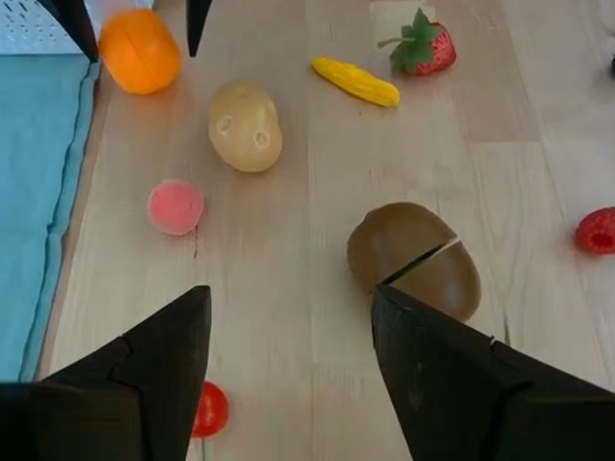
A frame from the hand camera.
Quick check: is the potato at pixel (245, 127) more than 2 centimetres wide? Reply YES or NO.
YES
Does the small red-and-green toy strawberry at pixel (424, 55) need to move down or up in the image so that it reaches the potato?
down
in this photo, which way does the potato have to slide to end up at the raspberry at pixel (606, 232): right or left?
right
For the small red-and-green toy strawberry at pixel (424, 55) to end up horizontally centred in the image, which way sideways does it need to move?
left
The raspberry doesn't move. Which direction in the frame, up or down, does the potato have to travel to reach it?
down
